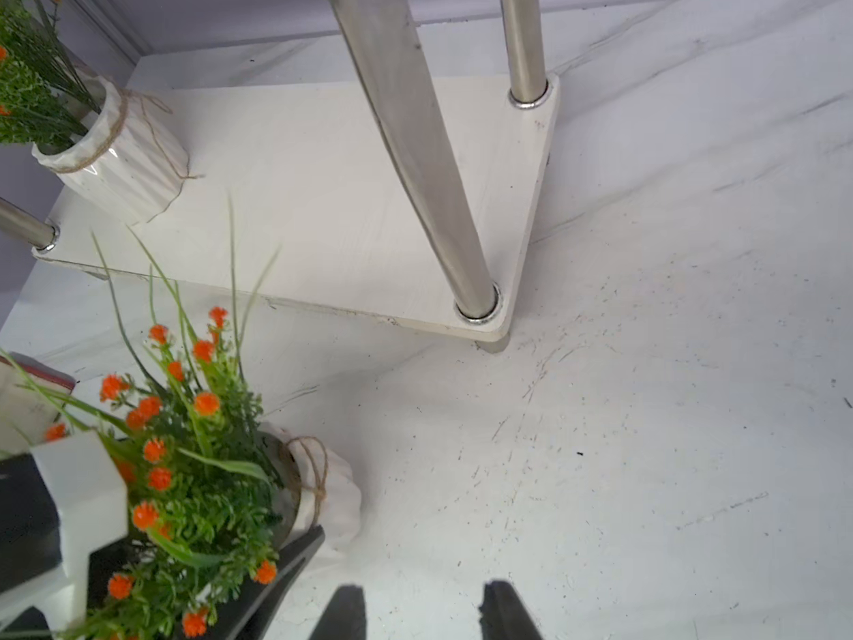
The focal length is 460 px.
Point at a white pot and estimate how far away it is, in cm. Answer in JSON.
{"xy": [128, 164], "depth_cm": 39.4}
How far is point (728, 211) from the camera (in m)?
0.333
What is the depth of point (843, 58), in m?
0.345
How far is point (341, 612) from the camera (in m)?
0.084
